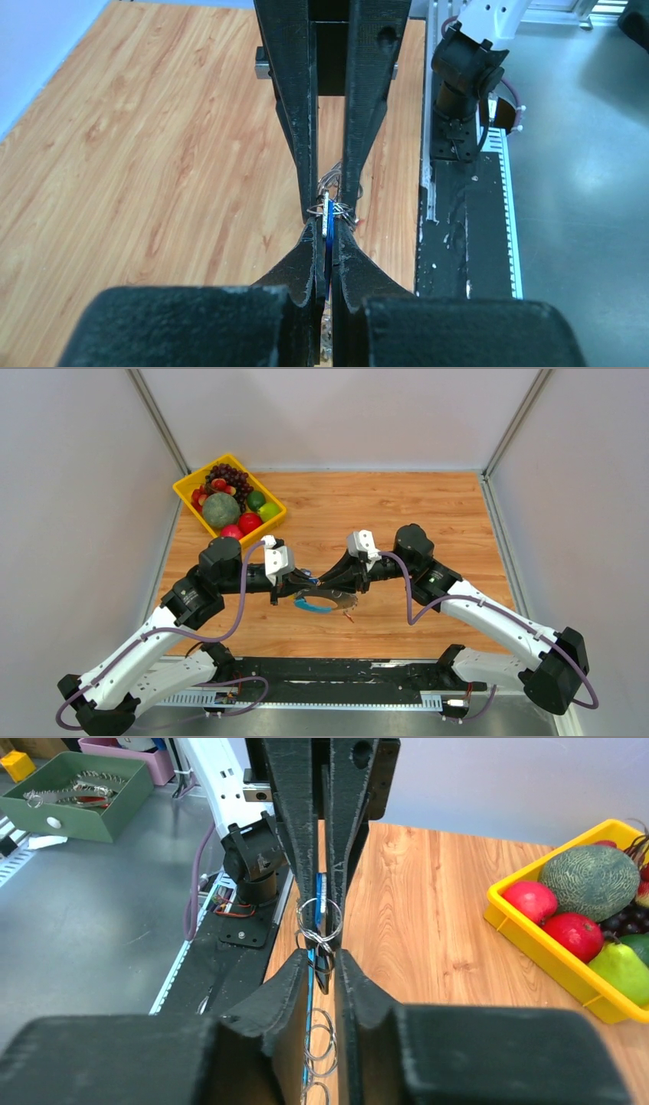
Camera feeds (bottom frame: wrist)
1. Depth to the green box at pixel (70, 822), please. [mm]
approx. 582 mm
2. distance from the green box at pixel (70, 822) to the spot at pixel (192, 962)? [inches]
approx. 14.7 in
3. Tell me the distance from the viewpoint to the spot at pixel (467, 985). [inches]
approx. 18.5 in
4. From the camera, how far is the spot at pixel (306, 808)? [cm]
approx. 12.8 cm
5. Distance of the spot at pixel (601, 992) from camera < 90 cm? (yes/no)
yes
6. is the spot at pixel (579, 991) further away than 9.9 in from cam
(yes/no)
yes
